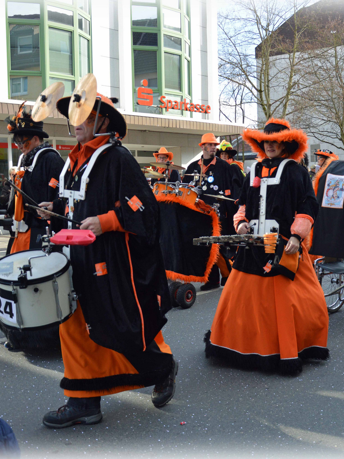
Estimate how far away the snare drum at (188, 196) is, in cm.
667.2
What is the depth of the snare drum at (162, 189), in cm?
668.8
